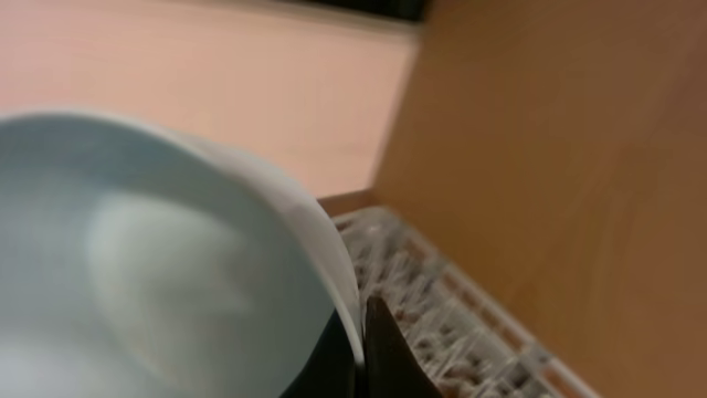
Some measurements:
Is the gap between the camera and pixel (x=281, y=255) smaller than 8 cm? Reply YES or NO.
NO

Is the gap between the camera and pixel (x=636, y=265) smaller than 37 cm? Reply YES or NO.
NO

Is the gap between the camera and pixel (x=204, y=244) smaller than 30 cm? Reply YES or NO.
YES

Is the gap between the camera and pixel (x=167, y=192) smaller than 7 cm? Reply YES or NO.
NO

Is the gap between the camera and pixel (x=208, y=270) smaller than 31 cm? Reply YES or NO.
YES

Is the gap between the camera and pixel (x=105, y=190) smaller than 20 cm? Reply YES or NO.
YES

